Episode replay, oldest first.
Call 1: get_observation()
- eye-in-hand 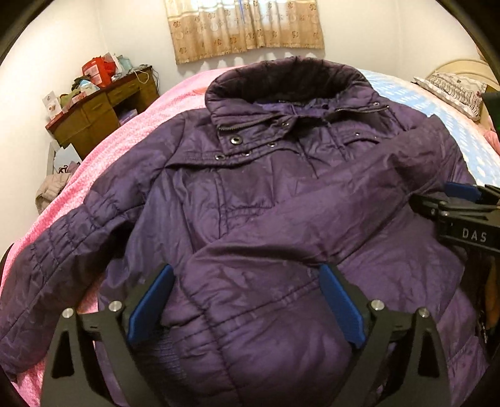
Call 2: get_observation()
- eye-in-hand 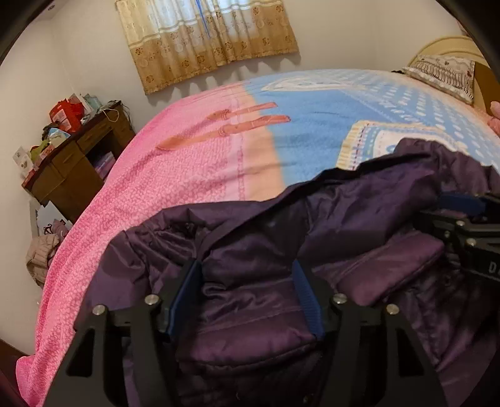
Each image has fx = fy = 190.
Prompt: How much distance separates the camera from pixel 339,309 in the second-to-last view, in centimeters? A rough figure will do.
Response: The photo places pixel 339,309 in the second-to-last view at a depth of 8 cm.

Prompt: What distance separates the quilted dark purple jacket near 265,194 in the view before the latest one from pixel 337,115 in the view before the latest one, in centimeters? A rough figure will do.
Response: The Euclidean distance from the quilted dark purple jacket near 265,194 in the view before the latest one to pixel 337,115 in the view before the latest one measures 14 cm.

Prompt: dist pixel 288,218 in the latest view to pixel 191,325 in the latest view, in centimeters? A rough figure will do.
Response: The distance of pixel 288,218 in the latest view from pixel 191,325 in the latest view is about 9 cm.

